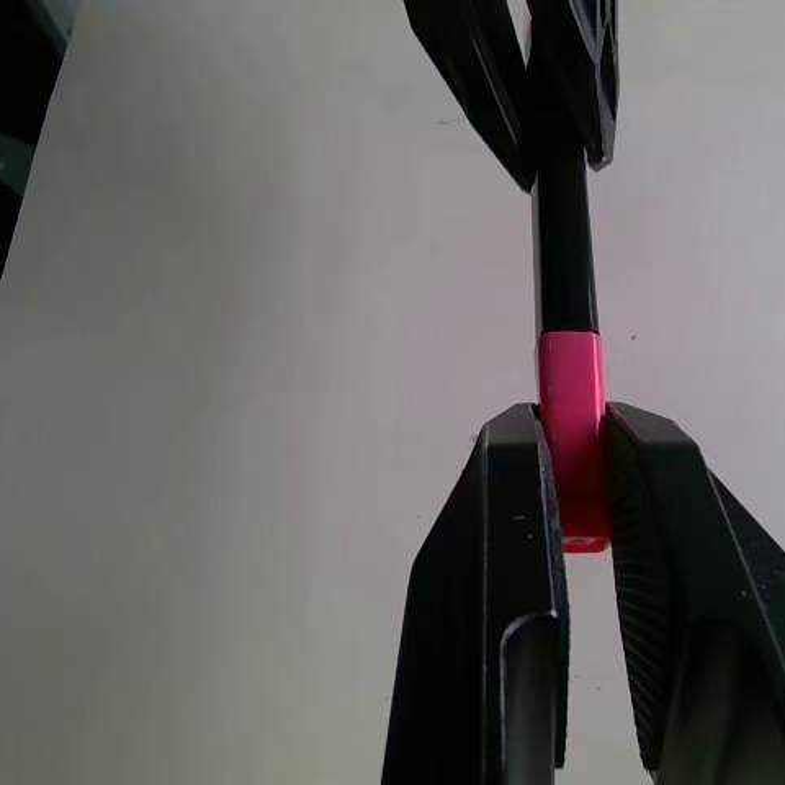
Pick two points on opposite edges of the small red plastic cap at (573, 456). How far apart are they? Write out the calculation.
Real size ≈ 3.4 cm
Endpoints: (569, 332), (577, 552)
Apparent size = √((577 - 569)² + (552 - 332)²) = 220 px
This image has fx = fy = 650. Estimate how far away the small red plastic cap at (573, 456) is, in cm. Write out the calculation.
Depth = focal length × real size / apparent size = 650 × 3.4 / 220 = 10.0 cm
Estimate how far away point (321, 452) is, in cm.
17.6
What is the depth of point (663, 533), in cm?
6.6
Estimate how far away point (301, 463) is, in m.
0.17
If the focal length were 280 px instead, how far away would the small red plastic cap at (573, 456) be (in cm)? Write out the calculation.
Depth = focal length × real size / apparent size = 280 × 3.4 / 220 = 4.3 cm
